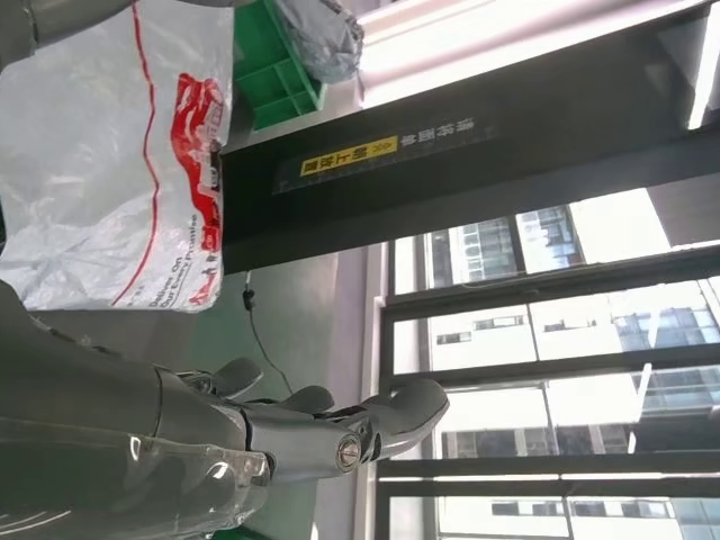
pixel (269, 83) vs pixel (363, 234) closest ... pixel (363, 234)
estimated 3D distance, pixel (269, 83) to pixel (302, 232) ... 31.6 centimetres
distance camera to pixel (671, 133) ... 34.5 centimetres
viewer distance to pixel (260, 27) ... 58.3 centimetres
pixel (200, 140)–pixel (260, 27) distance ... 29.0 centimetres
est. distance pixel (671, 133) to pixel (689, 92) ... 4.0 centimetres
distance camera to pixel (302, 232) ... 41.6 centimetres
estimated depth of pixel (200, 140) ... 36.8 centimetres
